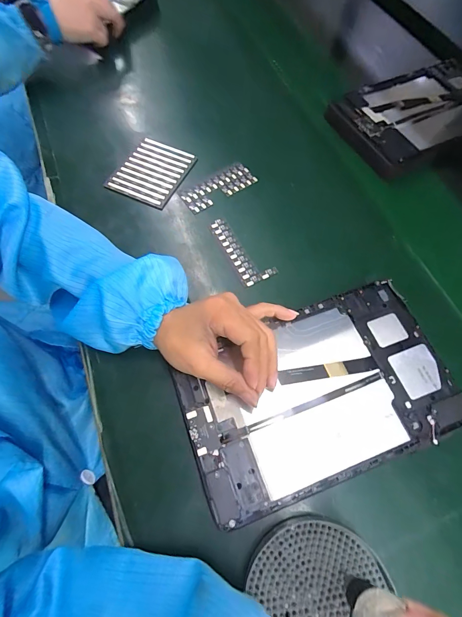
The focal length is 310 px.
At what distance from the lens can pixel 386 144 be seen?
0.419 metres

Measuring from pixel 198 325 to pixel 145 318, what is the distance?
5.7 centimetres

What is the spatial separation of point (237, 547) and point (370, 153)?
1.566ft

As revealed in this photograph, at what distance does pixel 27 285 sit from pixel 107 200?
0.491 feet

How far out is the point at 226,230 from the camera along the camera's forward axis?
385mm

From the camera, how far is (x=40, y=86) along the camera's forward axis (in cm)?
50.6

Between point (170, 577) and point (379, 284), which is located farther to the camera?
point (379, 284)

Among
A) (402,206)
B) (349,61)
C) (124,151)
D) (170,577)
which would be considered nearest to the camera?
(170,577)

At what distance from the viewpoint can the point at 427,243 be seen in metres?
0.370

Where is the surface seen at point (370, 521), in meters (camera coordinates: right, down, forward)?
(0.118, 0.179, 0.264)

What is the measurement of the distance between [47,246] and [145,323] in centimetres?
12.1

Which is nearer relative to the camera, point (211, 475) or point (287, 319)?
point (211, 475)

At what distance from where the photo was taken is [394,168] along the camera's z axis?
414 millimetres

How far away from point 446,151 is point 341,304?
1.026ft

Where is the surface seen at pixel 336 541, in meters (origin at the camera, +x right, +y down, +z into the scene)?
(0.086, 0.190, 0.257)

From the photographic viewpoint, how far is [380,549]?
0.255 meters

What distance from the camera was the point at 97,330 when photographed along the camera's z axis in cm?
30.5

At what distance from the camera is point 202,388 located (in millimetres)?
287

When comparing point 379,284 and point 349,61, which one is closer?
point 379,284

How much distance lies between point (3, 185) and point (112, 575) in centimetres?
35.2

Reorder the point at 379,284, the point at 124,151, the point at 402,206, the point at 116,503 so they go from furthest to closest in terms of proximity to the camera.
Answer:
the point at 124,151 > the point at 402,206 > the point at 379,284 > the point at 116,503

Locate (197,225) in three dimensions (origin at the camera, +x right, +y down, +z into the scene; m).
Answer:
(-0.042, -0.104, 0.393)

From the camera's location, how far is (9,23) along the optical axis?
42.8 cm
